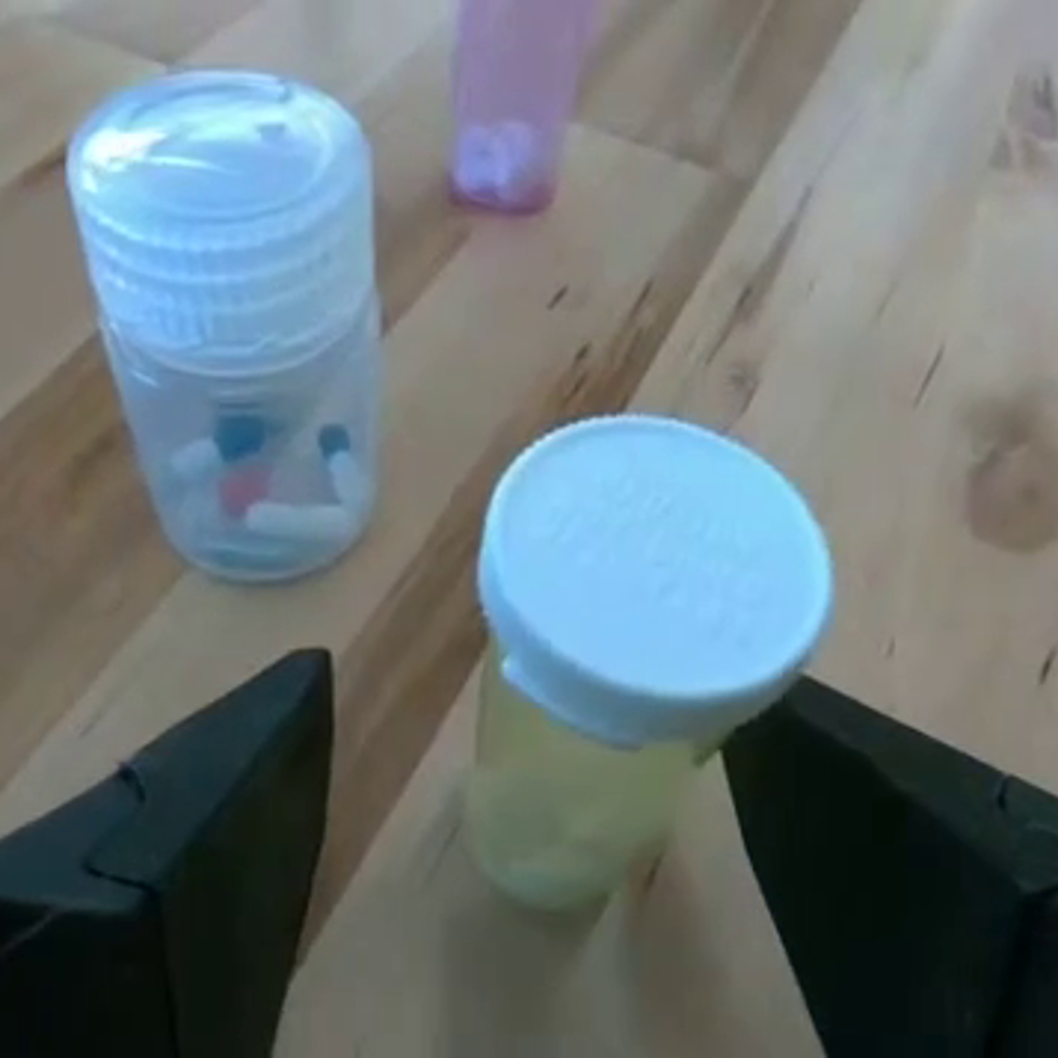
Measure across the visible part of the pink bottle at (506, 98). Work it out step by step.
True span ≈ 2.3 cm
Opposite edges: (453, 94), (574, 104)
Apparent span = √((574 − 453)² + (104 − 94)²) = 121 px
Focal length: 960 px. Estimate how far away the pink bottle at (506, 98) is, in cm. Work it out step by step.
Depth = focal length × true span / apparent span = 960 × 2.3 / 121 = 18.2 cm
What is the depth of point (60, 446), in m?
0.153
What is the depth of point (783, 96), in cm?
22.7
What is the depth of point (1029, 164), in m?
0.216
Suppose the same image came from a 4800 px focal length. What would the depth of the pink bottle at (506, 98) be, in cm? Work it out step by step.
Depth = focal length × true span / apparent span = 4800 × 2.3 / 121 = 91.2 cm
